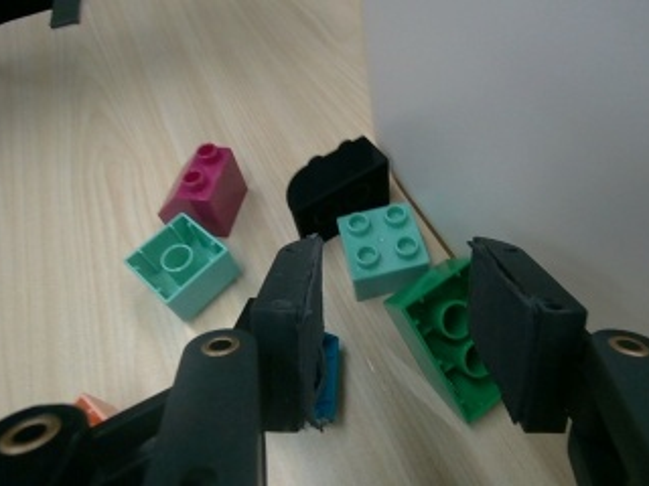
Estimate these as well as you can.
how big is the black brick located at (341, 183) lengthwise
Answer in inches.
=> 1.8 in
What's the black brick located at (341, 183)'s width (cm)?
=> 2.8 cm
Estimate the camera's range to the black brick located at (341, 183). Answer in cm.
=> 18.3 cm
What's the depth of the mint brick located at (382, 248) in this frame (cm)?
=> 17.8 cm
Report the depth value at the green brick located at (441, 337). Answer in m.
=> 0.153 m
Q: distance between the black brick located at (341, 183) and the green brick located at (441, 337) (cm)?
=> 7.4 cm
